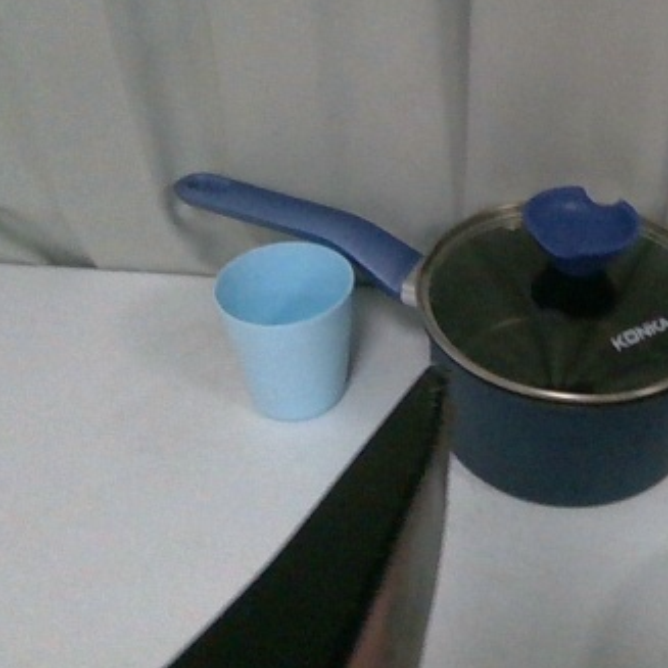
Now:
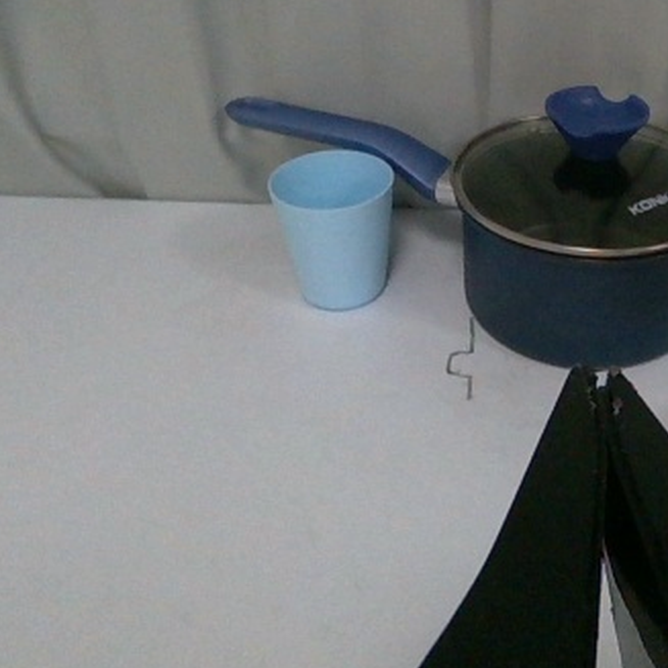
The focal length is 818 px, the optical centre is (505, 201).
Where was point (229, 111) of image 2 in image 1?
[178, 190]
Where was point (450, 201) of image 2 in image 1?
[416, 307]
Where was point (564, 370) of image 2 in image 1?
[535, 509]
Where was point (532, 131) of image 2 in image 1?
[509, 230]
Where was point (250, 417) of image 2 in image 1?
[180, 562]
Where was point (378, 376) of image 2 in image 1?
hidden
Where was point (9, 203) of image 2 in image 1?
out of view
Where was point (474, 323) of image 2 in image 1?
hidden
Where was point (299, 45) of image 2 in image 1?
[254, 123]
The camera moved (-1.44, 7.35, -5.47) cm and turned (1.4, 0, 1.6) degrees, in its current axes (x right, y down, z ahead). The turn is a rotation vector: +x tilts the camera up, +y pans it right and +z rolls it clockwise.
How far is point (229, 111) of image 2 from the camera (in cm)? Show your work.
Same point in image 1: (178, 190)
Lens distortion: small
Corrected for the turn = (178, 190) rotated by (-1.4, 0, -1.6) degrees = (178, 219)
Disparity in y = 219 - 111 = 108 px
Pixels from centre = 219 - 201 = 18 px
Depth = (focal length × move down - pixels from centre × move ahead) / disparity = (818 × 7.35 - 18 × (-5.47)) / 108 = (6012.3 - (-98.46)) / 108 = 6110.76 / 108 = 56.6 cm
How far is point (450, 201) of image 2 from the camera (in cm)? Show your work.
Same point in image 1: (416, 307)
Lens distortion: small
Corrected for the turn = (416, 307) rotated by (-1.4, 0, -1.6) degrees = (419, 330)
Disparity in y = 330 - 201 = 129 px
Pixels from centre = 330 - 201 = 129 px
Depth = (focal length × move down - pixels from centre × move ahead) / disparity = (818 × 7.35 - 129 × (-5.47)) / 129 = (6012.3 - (-705.63)) / 129 = 6717.93 / 129 = 52.1 cm
